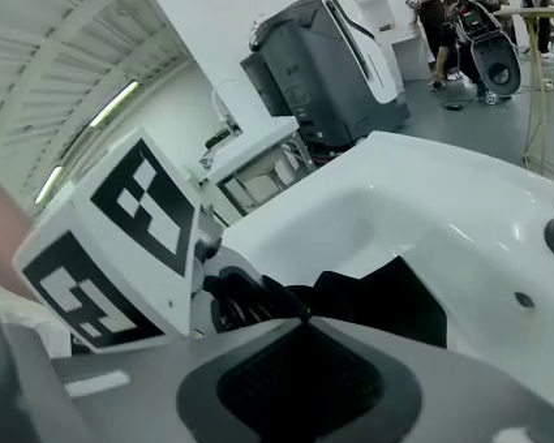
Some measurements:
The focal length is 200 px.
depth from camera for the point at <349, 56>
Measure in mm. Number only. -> 947
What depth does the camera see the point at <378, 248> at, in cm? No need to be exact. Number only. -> 29
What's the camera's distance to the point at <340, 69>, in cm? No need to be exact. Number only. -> 98
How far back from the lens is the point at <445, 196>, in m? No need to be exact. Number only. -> 0.17
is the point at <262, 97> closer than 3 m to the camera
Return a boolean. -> True
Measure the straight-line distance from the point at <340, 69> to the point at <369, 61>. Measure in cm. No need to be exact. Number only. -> 23
